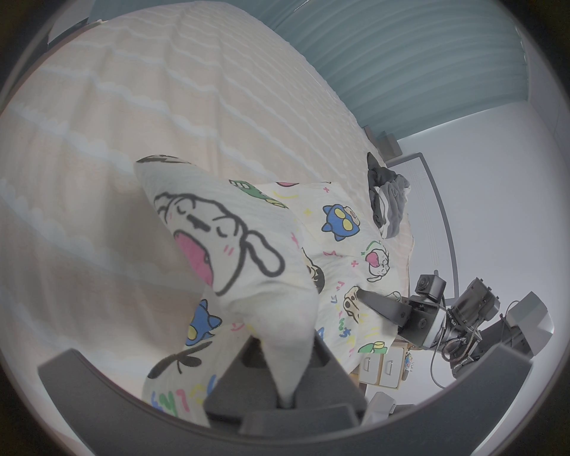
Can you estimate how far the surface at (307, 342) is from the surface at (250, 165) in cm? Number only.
18.7

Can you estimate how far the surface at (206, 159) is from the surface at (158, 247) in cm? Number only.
9.8

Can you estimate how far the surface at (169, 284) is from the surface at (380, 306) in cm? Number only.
20.0

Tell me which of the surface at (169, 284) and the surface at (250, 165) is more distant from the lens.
surface at (250, 165)

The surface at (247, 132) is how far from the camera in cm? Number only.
19.1

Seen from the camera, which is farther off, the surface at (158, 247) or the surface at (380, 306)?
surface at (380, 306)

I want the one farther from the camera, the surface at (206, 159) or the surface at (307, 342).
surface at (206, 159)

